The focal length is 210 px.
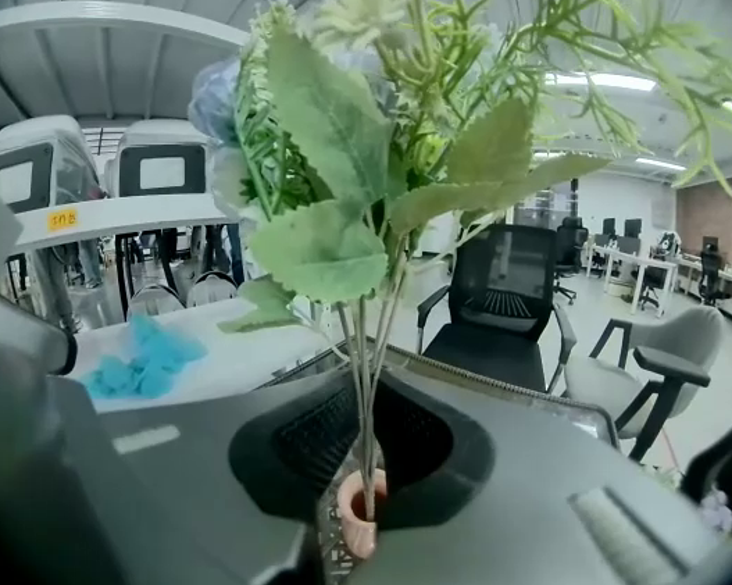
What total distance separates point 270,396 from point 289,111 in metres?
0.432

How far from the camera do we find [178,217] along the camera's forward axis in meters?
0.292

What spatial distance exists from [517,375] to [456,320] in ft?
1.425

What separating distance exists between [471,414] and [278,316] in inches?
14.92

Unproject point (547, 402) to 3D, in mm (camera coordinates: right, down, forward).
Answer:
(342, 219, 304)

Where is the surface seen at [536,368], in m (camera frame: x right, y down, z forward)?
(0.648, 0.309, 0.655)

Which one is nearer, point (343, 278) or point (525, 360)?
point (343, 278)

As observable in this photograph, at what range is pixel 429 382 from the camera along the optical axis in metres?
0.413

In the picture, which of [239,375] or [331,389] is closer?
[331,389]

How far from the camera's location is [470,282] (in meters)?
0.951

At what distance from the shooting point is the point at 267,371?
0.495 m

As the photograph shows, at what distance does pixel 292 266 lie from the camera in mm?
75

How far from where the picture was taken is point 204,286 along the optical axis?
0.904 metres

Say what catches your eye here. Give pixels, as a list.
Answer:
- small pink vase (357, 516)

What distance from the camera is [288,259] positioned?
2.91 inches

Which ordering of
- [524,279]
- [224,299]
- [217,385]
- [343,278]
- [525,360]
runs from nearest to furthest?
[343,278] → [217,385] → [525,360] → [524,279] → [224,299]

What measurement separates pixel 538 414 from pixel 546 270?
29.06 inches

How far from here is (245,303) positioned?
87.9 centimetres
